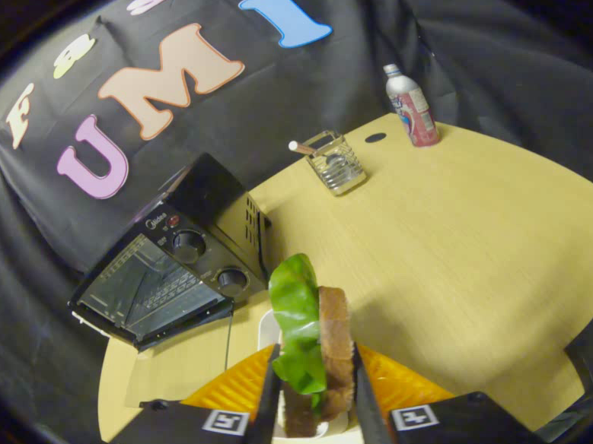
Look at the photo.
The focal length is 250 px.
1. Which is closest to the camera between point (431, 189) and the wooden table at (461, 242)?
The wooden table at (461, 242).
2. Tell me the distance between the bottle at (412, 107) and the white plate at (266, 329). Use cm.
43.5 centimetres.
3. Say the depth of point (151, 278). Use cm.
48.5 centimetres.
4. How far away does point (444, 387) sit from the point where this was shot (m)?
0.113 metres.
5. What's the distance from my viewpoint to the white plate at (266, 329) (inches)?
8.5 inches.
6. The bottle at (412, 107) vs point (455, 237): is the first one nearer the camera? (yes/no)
No.
